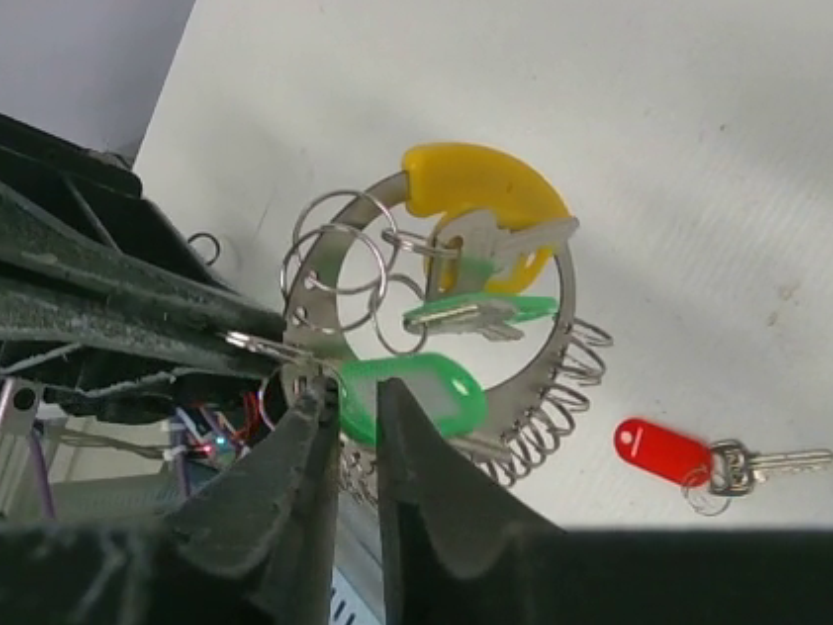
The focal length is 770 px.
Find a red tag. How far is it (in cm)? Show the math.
Position in the image: (675, 455)
Edges: (616, 435), (709, 470)
Size in pixels = sqrt((709 - 616)^2 + (470 - 435)^2) = 99 px
Actual size ≈ 4.5 cm
Distance = focal length * actual size / size in pixels = 770 * 4.5 / 99 = 35.0 cm
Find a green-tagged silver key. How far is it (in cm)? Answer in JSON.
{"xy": [491, 315], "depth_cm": 18.6}
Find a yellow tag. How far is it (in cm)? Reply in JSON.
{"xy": [456, 177], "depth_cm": 18.2}
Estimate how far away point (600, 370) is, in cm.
38.5
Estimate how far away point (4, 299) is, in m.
0.148
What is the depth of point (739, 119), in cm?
35.0
